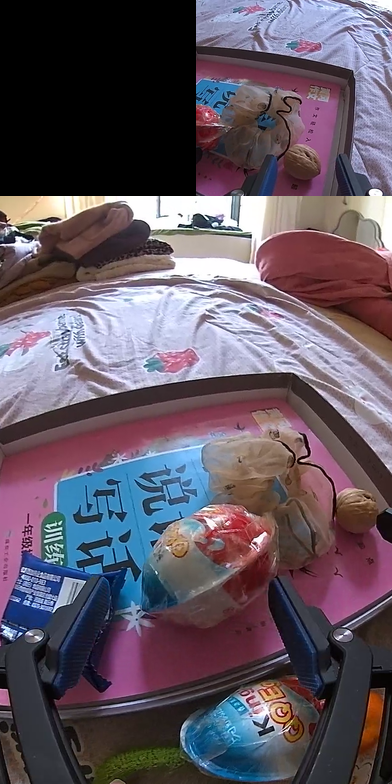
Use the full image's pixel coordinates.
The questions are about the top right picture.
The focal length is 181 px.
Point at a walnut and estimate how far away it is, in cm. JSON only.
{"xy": [303, 162], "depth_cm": 15.1}
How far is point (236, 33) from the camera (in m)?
0.379
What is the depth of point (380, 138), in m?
0.214
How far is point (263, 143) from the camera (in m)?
0.164
